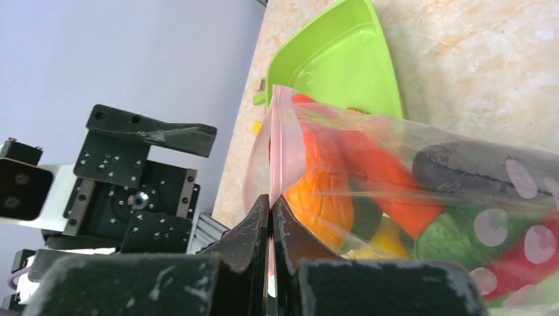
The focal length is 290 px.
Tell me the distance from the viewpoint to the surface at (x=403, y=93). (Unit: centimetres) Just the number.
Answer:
49.6
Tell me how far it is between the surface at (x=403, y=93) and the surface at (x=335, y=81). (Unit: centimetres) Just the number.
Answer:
15.7
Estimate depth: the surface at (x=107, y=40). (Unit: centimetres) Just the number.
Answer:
67.0
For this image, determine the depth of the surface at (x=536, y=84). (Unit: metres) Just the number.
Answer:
0.365
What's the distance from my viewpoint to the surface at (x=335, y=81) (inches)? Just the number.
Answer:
24.0
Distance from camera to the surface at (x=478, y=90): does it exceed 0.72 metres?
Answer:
no
